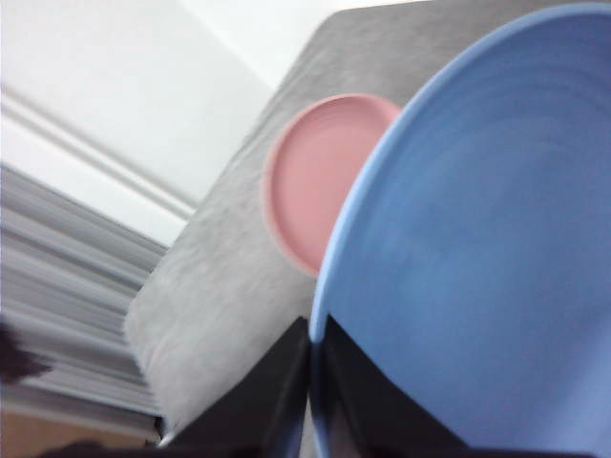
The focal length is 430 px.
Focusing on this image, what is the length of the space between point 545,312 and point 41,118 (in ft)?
4.78

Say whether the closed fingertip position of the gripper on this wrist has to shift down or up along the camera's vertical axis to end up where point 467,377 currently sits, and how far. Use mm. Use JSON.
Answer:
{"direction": "down", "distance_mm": 27}

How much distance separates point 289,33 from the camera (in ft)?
3.90

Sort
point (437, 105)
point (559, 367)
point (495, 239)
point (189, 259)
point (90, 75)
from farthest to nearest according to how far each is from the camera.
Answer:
point (90, 75) > point (189, 259) > point (559, 367) > point (495, 239) > point (437, 105)

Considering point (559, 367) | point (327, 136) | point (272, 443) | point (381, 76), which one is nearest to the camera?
point (272, 443)

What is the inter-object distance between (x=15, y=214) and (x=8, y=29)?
522 mm

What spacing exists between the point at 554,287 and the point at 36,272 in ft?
5.11

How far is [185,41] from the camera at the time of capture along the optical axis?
140.3 centimetres

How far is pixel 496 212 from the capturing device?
0.501 feet

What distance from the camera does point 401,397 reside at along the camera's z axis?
7.9 centimetres

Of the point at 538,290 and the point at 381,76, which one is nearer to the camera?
the point at 538,290

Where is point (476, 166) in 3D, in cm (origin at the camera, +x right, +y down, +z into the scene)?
(5.4, -2.0, 14.2)

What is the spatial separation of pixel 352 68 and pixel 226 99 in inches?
34.68

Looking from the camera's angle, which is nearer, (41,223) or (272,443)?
(272,443)

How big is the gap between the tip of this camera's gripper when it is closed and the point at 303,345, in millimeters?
22

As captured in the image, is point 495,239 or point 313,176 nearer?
point 495,239

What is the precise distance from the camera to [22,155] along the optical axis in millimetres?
1271

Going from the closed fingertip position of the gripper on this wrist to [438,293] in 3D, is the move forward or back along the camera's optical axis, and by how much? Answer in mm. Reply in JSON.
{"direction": "forward", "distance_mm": 28}

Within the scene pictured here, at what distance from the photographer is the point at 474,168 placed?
0.465 ft

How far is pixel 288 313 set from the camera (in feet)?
1.91

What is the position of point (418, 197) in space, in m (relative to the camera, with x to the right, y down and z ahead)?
(0.033, -0.010, 0.136)

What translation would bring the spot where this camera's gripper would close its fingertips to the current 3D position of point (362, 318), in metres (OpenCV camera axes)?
(0.014, -0.001, 0.011)

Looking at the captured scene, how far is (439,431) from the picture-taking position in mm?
70

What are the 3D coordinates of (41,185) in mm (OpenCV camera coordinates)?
(-831, -129, 1324)

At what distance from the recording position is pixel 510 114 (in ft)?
0.45

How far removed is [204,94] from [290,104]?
2.470 feet

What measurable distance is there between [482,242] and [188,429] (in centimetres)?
11.9
